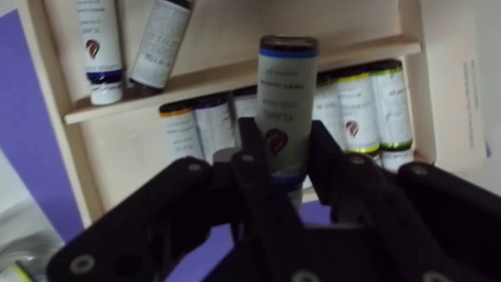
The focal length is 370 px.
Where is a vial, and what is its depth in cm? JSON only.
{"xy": [286, 90], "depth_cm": 14.8}
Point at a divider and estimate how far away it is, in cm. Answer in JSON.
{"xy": [203, 84], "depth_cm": 24.7}
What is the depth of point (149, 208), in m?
0.099
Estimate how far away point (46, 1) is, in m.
0.249
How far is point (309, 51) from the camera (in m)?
0.145
